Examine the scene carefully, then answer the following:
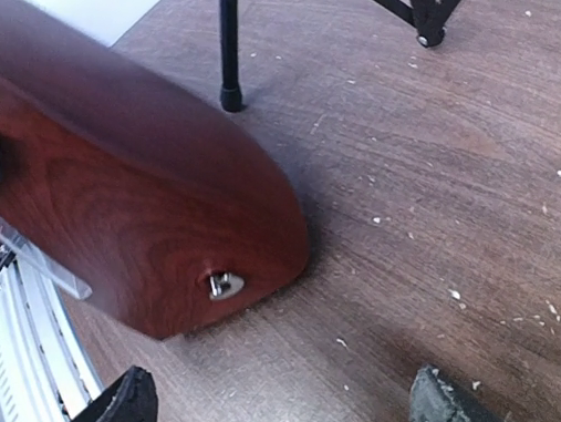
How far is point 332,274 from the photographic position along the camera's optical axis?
0.656 ft

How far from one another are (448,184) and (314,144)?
3.73 inches

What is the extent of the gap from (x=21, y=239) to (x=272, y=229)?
0.104m

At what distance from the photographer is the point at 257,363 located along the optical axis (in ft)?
0.630

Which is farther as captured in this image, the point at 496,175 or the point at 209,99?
the point at 209,99

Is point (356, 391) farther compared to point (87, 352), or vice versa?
point (87, 352)

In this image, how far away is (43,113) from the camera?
0.087 meters

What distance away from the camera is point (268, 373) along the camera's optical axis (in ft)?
0.611

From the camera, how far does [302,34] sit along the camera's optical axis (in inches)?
12.65

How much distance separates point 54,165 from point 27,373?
0.273 meters

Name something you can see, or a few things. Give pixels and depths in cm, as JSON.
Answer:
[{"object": "metronome", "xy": [126, 179], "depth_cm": 11.4}]

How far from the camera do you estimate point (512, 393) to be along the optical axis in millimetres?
131

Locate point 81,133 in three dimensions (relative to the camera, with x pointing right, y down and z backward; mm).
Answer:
(-59, -22, -98)

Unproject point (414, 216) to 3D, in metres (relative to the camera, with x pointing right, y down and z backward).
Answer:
(0.072, 0.004, -0.195)

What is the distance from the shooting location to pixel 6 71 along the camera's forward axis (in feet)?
0.256

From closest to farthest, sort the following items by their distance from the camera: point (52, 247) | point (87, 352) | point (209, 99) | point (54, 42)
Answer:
point (54, 42) → point (52, 247) → point (87, 352) → point (209, 99)

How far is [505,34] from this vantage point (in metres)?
0.223

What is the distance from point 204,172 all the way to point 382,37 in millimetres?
218
